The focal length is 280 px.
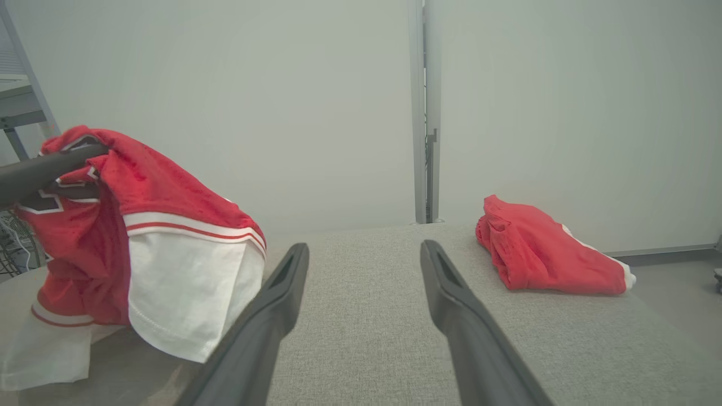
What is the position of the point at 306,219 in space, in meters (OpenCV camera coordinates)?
(-0.158, -0.019, 0.825)

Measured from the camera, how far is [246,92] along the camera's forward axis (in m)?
0.69

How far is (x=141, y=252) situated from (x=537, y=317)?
0.36 metres

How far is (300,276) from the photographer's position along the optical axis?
93 mm

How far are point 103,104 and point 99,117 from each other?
0.04 m

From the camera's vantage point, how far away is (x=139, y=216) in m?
0.21

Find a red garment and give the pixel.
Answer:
(541, 254)

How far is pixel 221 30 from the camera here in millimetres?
629

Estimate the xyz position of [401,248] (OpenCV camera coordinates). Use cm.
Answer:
(6.6, 3.6, 43.5)

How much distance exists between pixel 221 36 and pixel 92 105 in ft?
1.30

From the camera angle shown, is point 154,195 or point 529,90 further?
point 529,90

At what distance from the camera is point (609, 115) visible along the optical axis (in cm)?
68.8

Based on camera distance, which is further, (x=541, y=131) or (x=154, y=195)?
(x=541, y=131)

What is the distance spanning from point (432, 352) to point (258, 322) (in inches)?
8.78

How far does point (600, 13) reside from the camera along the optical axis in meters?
0.59

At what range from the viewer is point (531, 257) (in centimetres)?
31.6

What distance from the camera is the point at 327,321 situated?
0.30m
